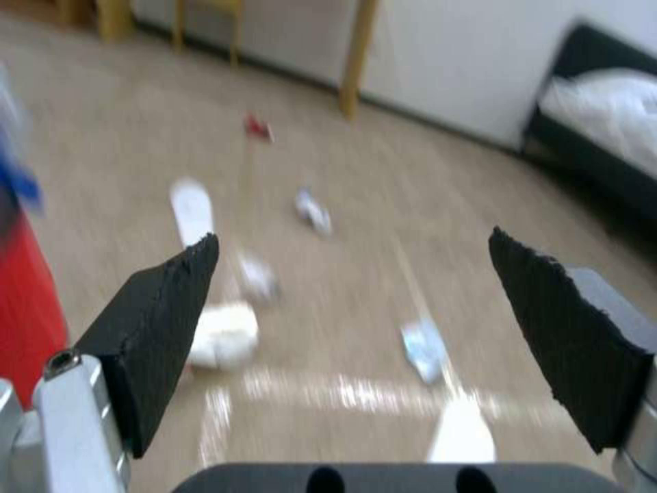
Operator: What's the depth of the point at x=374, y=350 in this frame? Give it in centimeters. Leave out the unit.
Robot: 81.7
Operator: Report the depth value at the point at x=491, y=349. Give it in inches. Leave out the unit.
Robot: 37.5
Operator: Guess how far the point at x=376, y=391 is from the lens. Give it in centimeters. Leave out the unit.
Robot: 73.4
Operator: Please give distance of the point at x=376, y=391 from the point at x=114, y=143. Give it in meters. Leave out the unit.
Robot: 1.020
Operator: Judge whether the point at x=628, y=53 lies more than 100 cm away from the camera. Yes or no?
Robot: yes
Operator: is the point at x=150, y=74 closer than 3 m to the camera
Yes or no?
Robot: yes
